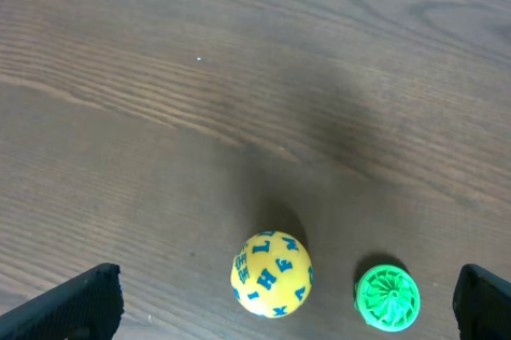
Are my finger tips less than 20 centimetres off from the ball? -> yes
